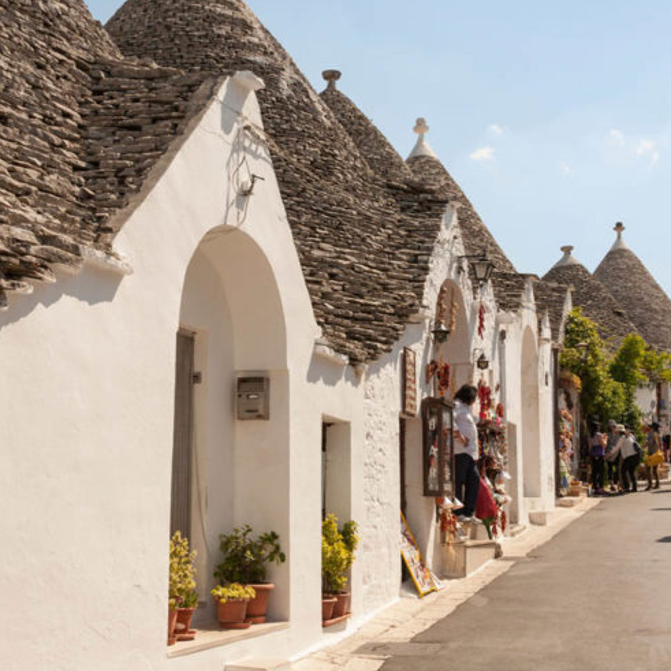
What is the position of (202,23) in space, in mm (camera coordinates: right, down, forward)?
(-1911, -4491, 14787)

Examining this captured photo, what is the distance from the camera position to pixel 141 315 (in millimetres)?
6288

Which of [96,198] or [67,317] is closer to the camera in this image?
[67,317]

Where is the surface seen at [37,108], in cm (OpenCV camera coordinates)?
(-209, -159, 719)

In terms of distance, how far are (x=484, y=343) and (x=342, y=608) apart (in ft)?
25.7

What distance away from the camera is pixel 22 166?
20.7 ft

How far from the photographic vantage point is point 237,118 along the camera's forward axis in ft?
26.0

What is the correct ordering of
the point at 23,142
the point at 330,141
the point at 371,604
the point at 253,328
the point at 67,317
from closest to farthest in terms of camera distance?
the point at 67,317, the point at 23,142, the point at 253,328, the point at 371,604, the point at 330,141

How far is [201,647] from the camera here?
6.75m

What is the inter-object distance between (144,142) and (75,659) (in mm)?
3546

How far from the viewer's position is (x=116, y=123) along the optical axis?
763cm

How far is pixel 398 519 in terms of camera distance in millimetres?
11013

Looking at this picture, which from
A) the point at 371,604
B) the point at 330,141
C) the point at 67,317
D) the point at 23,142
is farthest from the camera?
the point at 330,141

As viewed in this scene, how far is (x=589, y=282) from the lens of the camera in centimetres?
3174

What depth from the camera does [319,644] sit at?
862 cm

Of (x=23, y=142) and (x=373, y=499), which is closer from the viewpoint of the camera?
(x=23, y=142)

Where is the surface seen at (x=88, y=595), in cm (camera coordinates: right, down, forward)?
(-133, 140, 557)

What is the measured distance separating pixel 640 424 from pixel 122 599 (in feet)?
76.5

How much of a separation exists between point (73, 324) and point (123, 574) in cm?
149

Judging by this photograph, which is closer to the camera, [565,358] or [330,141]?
[330,141]

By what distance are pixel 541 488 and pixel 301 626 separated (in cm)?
1268

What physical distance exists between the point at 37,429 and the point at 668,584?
7.24 meters

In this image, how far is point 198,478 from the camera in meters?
7.97
